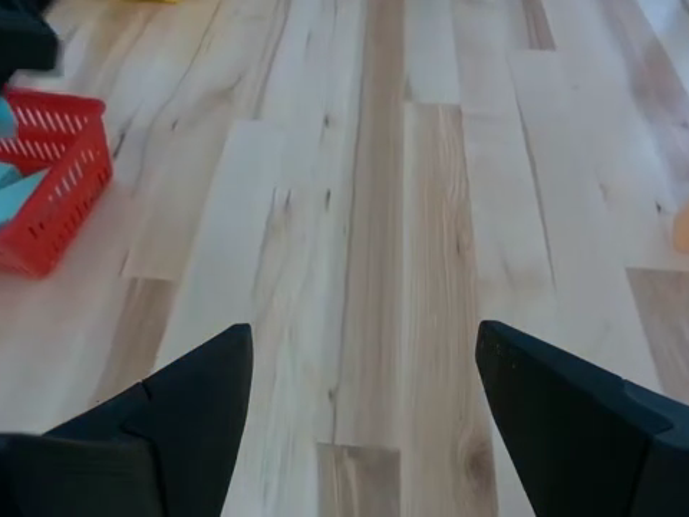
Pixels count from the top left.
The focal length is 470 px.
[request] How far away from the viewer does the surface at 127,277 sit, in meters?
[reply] 0.276
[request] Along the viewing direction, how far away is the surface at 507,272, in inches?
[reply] 11.1
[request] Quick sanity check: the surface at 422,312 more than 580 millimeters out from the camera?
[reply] Nope.
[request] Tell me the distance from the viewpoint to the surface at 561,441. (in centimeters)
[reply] 7.6
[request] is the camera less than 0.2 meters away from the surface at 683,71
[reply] Nope.
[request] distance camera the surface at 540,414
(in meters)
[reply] 0.082
